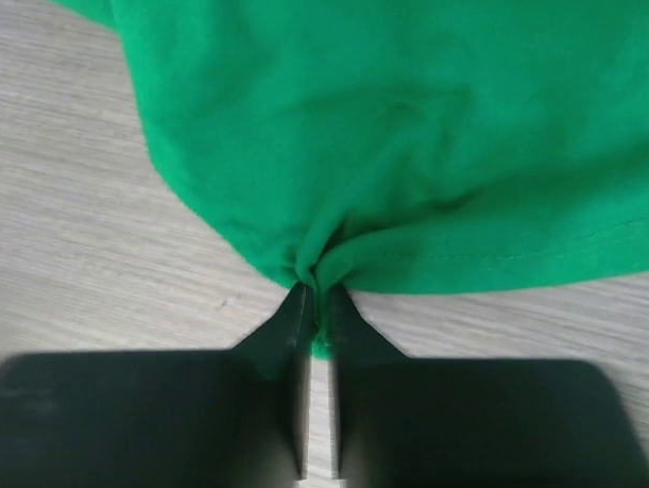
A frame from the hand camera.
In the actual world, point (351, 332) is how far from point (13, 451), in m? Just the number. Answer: 0.074
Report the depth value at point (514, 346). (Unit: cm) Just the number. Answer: 14.3
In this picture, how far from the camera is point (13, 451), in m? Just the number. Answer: 0.031
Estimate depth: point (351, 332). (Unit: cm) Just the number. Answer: 9.8
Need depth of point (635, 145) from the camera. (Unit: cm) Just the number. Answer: 10.6
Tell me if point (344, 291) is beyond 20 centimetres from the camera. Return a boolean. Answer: false
